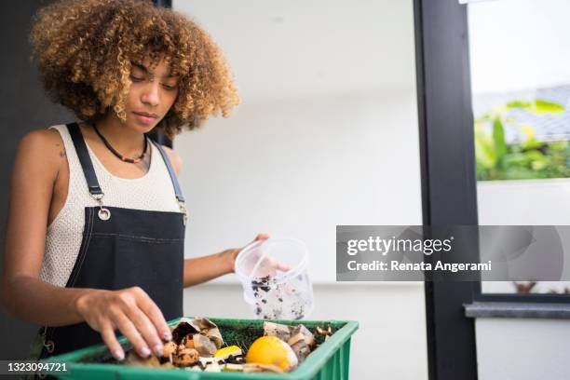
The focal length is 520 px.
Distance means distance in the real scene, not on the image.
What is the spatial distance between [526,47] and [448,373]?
1337mm

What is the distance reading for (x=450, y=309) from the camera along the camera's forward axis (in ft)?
6.21

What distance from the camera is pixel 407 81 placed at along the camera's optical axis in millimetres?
1989

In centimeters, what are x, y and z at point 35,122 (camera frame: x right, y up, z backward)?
(-92, 25, -193)

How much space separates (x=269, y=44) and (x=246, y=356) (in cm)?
152

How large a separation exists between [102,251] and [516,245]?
5.07 feet

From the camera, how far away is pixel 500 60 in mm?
2117

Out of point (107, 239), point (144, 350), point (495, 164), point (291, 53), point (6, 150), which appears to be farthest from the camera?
point (495, 164)

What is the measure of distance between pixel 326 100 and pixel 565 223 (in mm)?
1041

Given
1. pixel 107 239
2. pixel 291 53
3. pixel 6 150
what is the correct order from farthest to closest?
pixel 291 53 → pixel 6 150 → pixel 107 239

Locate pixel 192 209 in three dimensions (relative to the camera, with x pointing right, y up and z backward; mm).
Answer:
(-391, -81, -2189)

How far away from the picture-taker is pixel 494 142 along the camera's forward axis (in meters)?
3.81

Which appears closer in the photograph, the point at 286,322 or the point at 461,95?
the point at 286,322

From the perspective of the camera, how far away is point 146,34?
132 cm

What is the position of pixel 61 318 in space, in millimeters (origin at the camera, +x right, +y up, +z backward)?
(-380, -217, -881)

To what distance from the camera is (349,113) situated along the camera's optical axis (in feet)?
6.70

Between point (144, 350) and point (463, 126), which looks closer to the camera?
point (144, 350)

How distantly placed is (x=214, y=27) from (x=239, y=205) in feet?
2.57

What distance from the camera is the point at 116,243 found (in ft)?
4.01

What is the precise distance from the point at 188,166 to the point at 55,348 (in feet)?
3.70

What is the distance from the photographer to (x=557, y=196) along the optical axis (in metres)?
2.04

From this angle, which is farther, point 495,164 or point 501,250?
point 495,164

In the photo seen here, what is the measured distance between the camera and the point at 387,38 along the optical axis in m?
2.04
